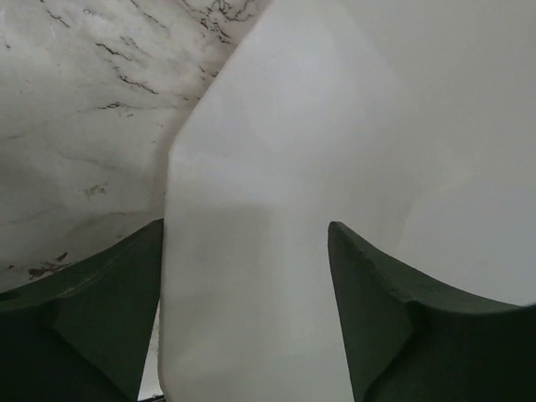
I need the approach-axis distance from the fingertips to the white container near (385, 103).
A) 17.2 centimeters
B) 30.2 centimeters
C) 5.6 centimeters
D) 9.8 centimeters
D

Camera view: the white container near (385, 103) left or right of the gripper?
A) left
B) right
B

